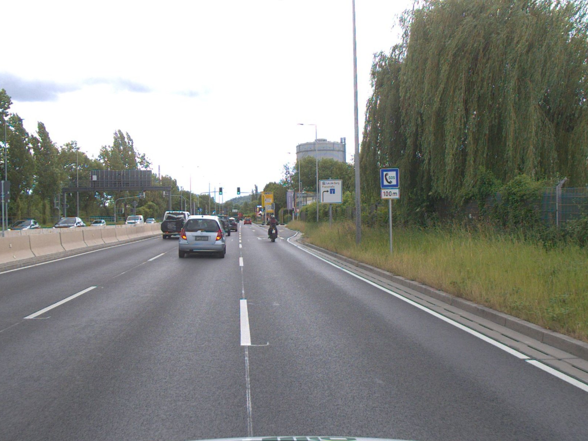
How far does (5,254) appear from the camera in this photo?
58.8ft

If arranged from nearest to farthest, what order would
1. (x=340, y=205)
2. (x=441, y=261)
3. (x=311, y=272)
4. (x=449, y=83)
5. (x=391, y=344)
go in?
(x=391, y=344) < (x=441, y=261) < (x=311, y=272) < (x=449, y=83) < (x=340, y=205)

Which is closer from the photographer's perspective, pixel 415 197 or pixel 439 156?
pixel 439 156

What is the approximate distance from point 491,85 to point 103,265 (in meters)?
15.4

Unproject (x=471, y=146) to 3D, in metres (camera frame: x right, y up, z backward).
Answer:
(6.72, 2.68, -22.69)

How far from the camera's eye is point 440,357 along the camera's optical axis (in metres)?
6.79

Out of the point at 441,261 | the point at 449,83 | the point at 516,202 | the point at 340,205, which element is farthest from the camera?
the point at 340,205

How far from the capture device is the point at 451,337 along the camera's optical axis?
785 centimetres

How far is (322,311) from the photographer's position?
991 cm

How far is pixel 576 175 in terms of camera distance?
2542 centimetres

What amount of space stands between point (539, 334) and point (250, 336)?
3.80m

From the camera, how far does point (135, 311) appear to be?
9810 mm

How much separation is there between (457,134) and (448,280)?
12408mm

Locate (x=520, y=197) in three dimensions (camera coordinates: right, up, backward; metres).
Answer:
(6.85, 0.65, -18.11)

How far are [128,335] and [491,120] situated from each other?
61.1ft

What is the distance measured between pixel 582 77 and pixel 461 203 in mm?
7775

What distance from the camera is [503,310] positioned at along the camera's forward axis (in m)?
9.25

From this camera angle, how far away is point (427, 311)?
32.9 feet

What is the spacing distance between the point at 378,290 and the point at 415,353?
6.04 metres

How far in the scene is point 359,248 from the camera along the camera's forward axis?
22412 millimetres

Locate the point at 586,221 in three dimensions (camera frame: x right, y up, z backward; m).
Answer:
(7.11, -0.01, -14.63)

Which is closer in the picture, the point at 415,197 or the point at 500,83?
the point at 500,83
